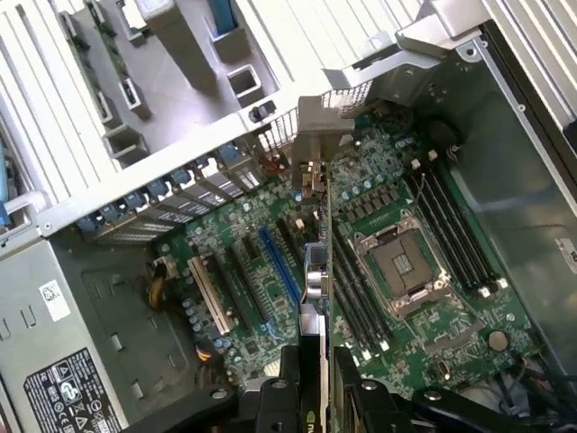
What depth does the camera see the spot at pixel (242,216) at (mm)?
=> ~390 mm
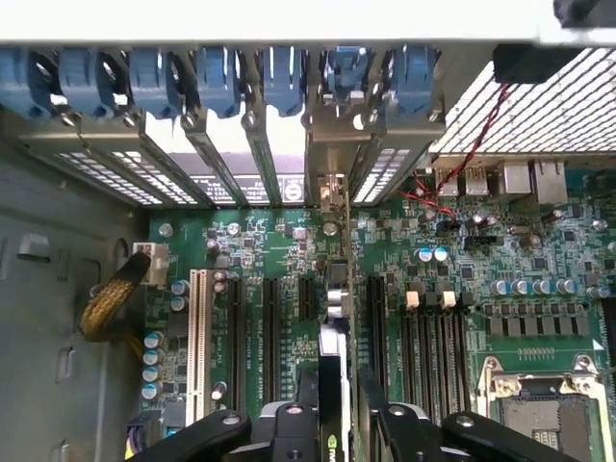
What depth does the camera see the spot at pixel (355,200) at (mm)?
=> ~217 mm
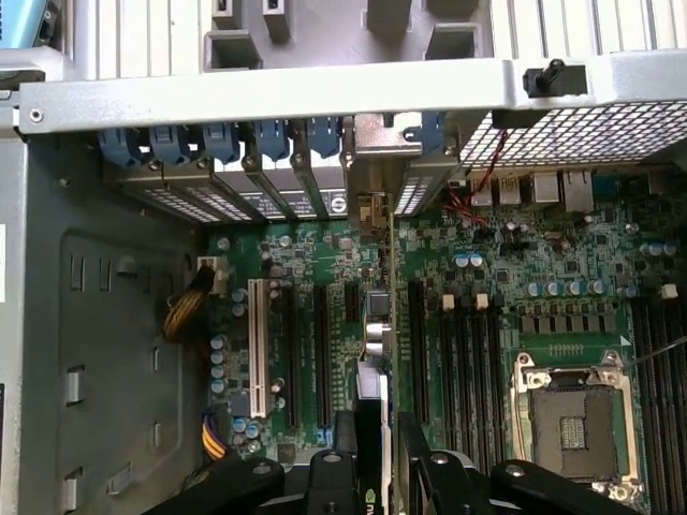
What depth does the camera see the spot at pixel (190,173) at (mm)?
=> ~175 mm
